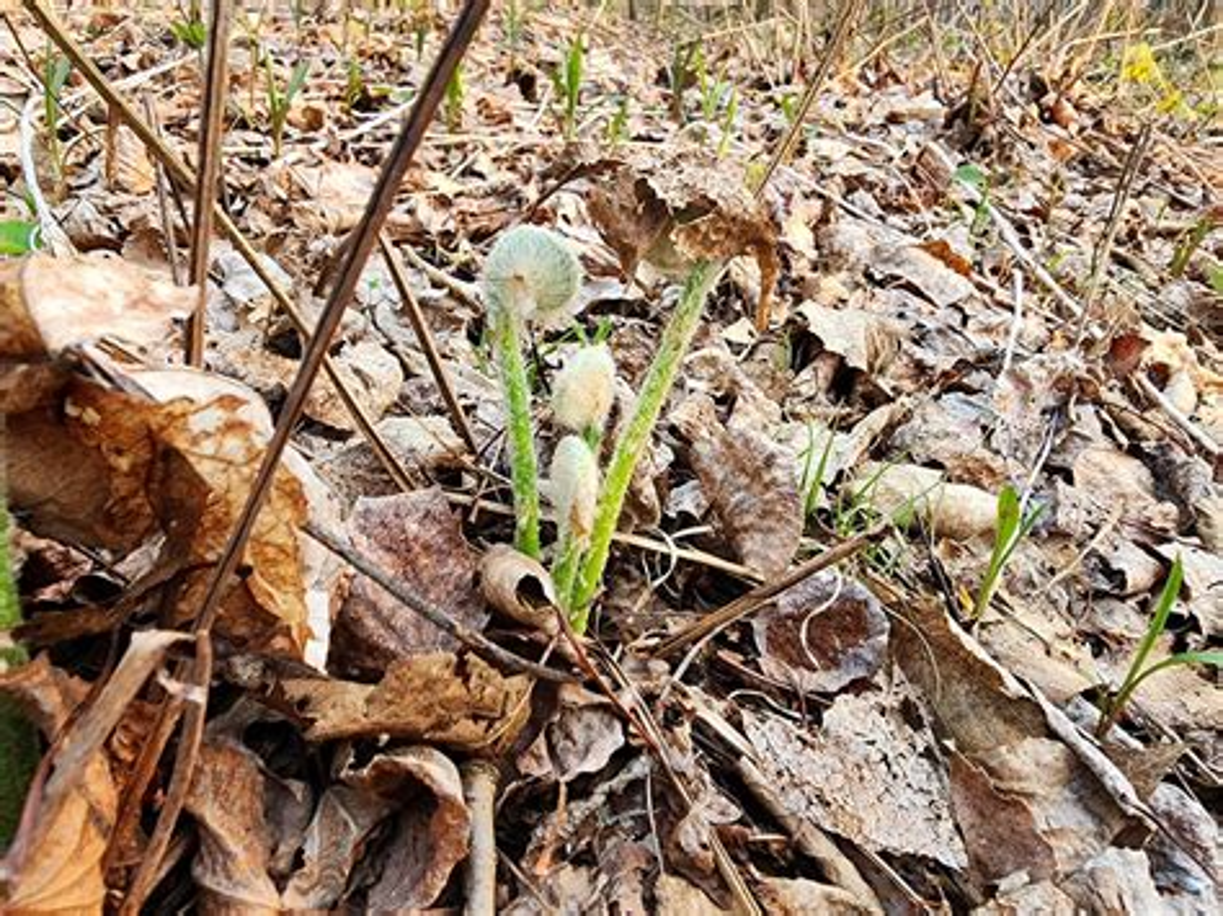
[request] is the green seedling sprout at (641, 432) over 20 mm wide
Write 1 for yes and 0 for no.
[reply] 0
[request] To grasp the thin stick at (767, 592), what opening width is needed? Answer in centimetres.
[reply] 0.4 cm.
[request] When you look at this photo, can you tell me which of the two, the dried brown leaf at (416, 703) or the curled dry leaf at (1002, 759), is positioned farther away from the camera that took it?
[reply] The curled dry leaf.
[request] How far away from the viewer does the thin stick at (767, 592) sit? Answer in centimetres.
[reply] 35.3 cm.
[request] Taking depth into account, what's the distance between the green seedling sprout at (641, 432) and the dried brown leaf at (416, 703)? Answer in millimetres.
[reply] 91 mm.
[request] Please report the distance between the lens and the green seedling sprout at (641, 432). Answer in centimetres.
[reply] 34.6 cm.
